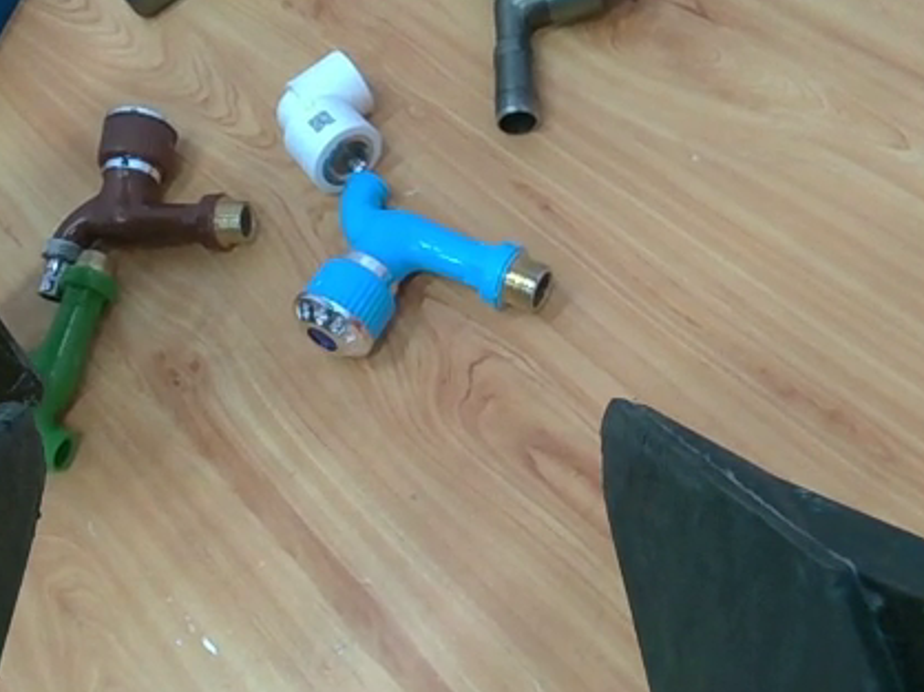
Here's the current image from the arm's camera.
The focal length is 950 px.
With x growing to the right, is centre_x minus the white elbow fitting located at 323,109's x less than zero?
No
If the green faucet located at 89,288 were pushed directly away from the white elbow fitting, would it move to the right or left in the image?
Left
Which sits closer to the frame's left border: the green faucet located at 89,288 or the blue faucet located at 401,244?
The green faucet
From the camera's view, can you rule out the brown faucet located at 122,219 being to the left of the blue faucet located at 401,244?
No
